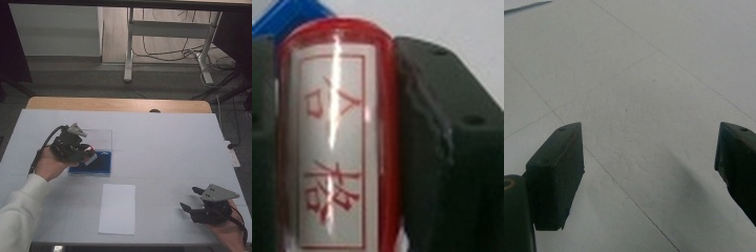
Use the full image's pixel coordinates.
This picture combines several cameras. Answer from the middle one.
Input: Tell me the distance from the viewpoint to the surface at (290, 132). No need to be exact. Tell me briefly.
Output: Roughly 0.10 m from the viewpoint.
Input: Could you estimate how far the small red cylindrical stamp at (334, 150) is from the camera? No need to be exact. Tell me briefly.
Output: Approximately 0.10 m.
Input: If you stretched a string from the small red cylindrical stamp at (334, 150) straight to the surface at (413, 69), how long would it be? No need to be exact. Tell me briefly.
Output: 0.02 m or so.
Input: What depth does the camera see the surface at (300, 66) at? No need to be exact. Answer in a sentence.
Output: I'd say 0.10 m.
Input: how far is it the surface at (382, 74) to the surface at (487, 161)
No need to be exact. Answer in a sentence.
Output: The distance is about 0.03 m.
Input: The surface at (382, 74) — depth? No need to be exact. Answer in a sentence.
Output: It's about 0.11 m away.
